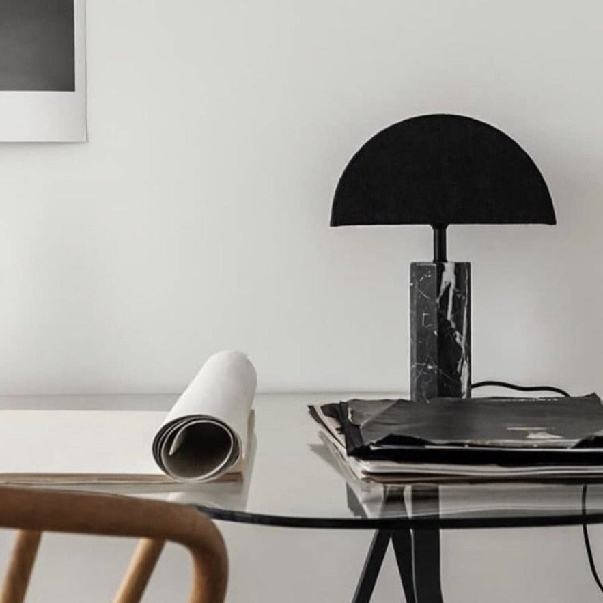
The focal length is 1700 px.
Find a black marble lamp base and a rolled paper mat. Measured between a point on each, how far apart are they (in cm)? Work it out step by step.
Black marble lamp base: at (440, 330), depth ≈ 244.9 cm
Rolled paper mat: at (209, 422), depth ≈ 201.1 cm
Offset across the image ≈ 32.6 cm
Depth offset = 244.9 - 201.1 = 43.8 cm
Distance = √(offset across the image² + depth offset²) = √(32.6² + 43.8²) = 54.6 cm
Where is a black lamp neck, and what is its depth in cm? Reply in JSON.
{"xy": [440, 242], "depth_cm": 250.2}
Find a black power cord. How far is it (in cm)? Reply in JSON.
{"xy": [520, 387], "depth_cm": 264.2}
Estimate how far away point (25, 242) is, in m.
2.67
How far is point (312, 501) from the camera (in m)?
1.90
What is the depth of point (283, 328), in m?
2.68
